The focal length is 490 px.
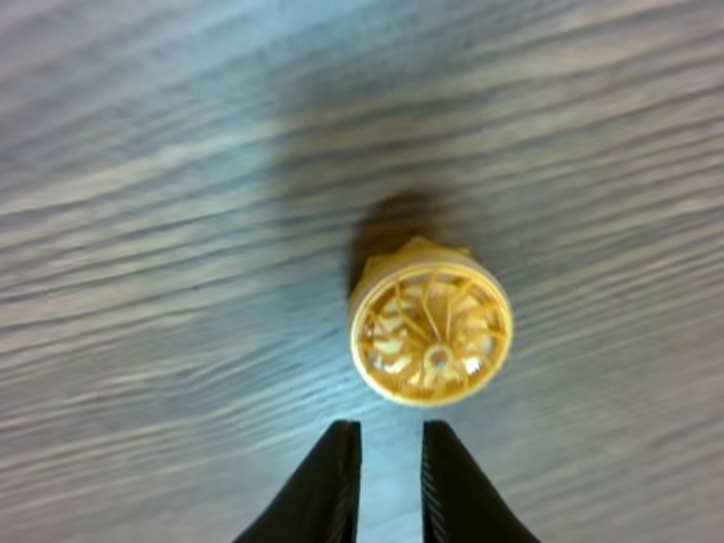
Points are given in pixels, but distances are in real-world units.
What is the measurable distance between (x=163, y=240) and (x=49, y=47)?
0.061 metres

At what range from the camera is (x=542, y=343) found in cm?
18.0

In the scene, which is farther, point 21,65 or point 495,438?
point 495,438

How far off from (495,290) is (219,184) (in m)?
0.091

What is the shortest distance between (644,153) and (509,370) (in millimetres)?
89

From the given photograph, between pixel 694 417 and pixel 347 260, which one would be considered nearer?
pixel 347 260

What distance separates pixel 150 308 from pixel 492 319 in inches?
4.46

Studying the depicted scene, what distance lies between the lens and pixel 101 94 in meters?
0.143

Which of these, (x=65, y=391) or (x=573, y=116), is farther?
(x=65, y=391)

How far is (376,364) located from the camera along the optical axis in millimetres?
151

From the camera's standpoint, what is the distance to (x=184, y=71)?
0.142 m

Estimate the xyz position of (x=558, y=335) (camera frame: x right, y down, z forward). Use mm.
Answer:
(74, 24, 179)

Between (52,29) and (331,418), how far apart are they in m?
0.152

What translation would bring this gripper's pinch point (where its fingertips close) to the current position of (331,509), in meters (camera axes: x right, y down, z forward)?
(-0.008, -0.004, -0.032)

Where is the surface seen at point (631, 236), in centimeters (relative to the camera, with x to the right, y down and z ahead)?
(9.4, -1.2, 16.6)

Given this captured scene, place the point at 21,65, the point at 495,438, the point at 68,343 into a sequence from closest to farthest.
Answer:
the point at 21,65 < the point at 68,343 < the point at 495,438

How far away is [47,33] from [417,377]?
0.144m

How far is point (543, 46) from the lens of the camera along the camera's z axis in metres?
0.143

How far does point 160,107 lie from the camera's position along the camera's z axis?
0.476ft

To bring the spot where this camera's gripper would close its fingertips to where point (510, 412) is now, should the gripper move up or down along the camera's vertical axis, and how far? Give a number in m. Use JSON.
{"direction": "down", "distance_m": 0.021}

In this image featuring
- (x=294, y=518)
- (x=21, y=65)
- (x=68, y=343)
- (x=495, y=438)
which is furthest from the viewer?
(x=495, y=438)

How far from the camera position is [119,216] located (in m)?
0.156

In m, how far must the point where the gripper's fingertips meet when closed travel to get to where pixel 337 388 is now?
0.089

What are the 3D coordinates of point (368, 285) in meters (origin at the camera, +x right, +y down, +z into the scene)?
(0.002, 0.004, 0.148)

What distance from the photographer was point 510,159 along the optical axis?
0.155 m

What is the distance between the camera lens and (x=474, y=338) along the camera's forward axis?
149mm

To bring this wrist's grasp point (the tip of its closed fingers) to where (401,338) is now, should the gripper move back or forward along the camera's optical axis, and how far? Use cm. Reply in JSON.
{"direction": "forward", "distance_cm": 5.3}
